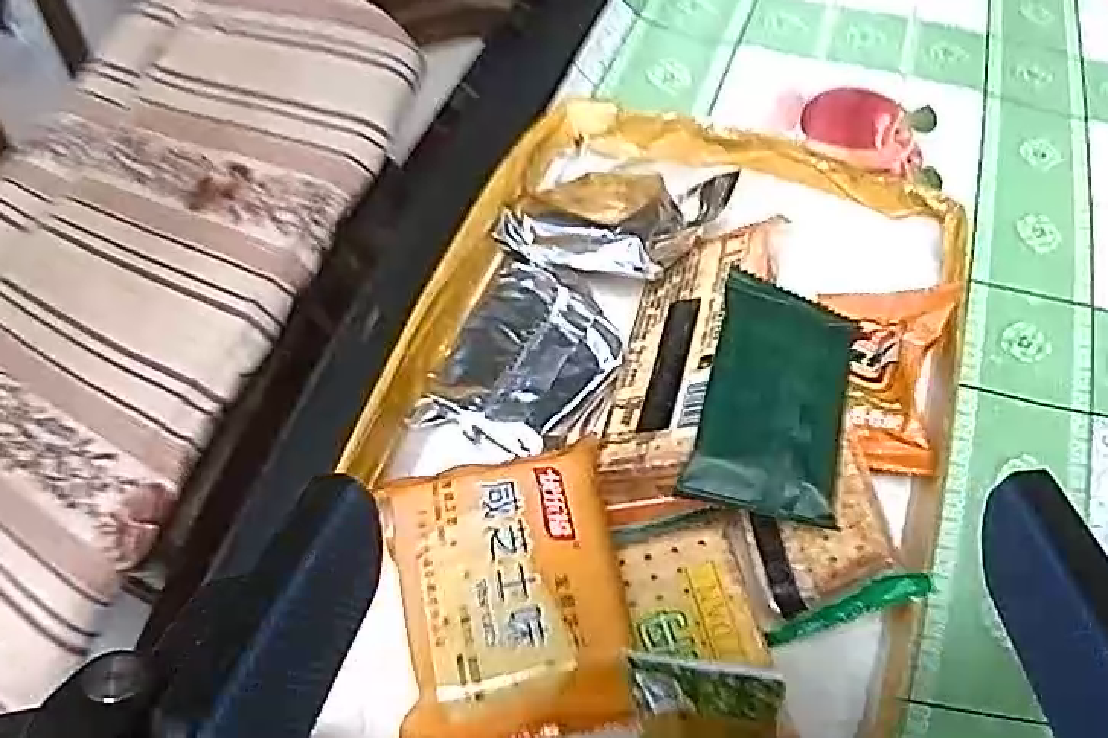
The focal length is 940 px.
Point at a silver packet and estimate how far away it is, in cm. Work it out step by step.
Location: (535, 357)
Opposite edges: (460, 331), (594, 409)
Span in pixels = sqrt((594 - 460)**2 + (409 - 331)**2) = 155 px
Physical span ~ 6.0 cm
Depth = focal length * physical span / span in pixels = 940 * 6.0 / 155 = 36.4 cm
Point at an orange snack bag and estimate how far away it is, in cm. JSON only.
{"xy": [517, 632], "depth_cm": 26.3}
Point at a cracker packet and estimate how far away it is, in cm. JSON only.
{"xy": [653, 418], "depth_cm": 32.4}
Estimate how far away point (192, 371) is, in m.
0.61
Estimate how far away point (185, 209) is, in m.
0.69
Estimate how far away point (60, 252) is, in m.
0.65
